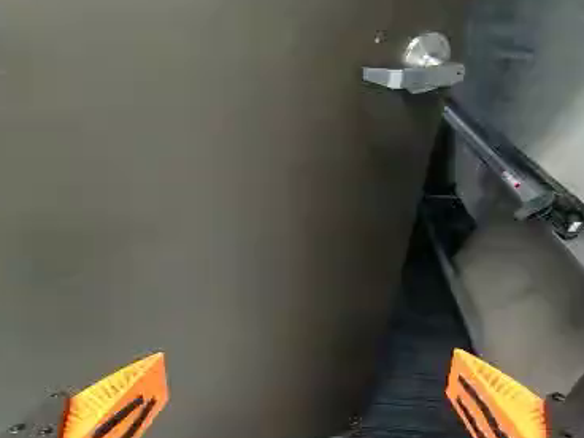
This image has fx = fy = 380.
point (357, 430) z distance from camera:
1080 millimeters
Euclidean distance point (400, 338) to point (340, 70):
1128 millimeters
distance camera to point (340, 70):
571 millimeters
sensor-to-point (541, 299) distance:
1137 millimeters
